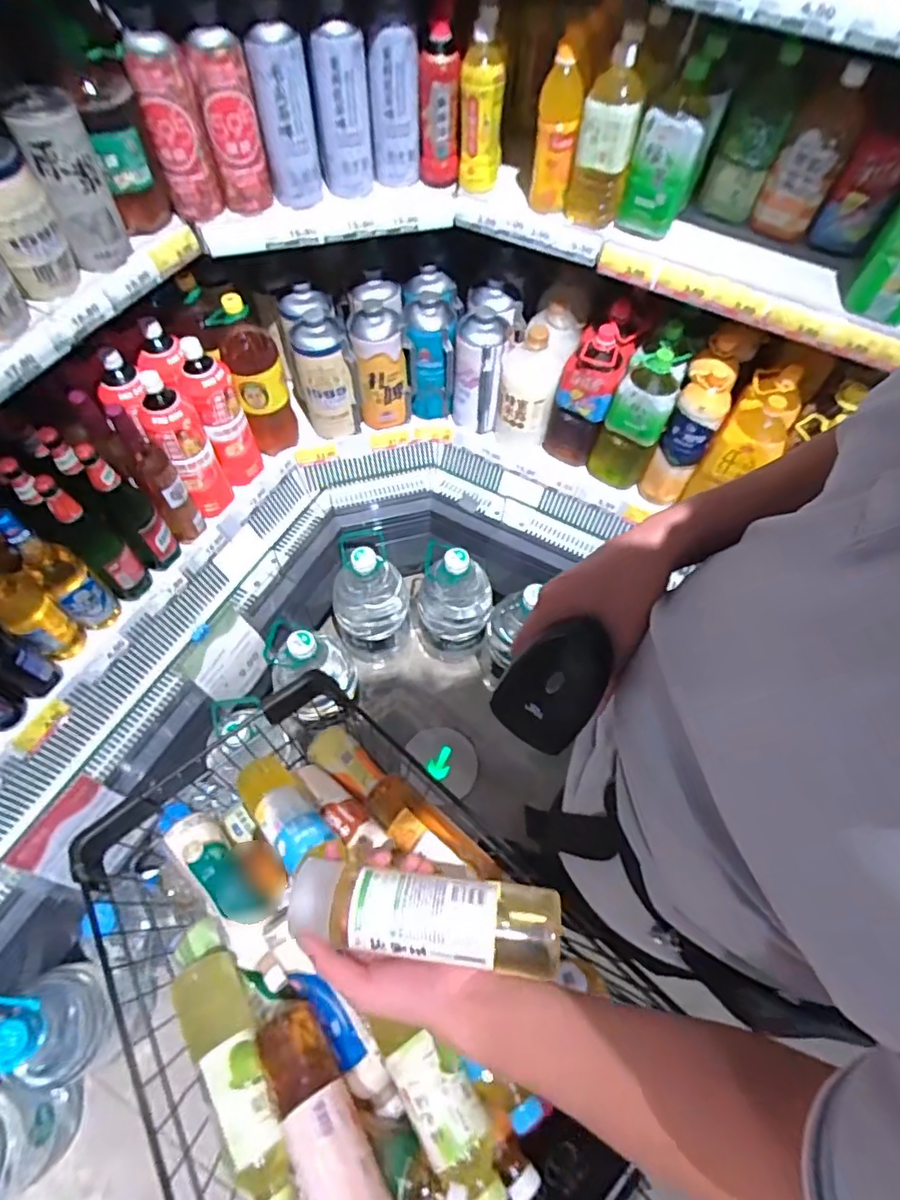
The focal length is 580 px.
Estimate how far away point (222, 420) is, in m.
1.10
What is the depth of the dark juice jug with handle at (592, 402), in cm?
121.8
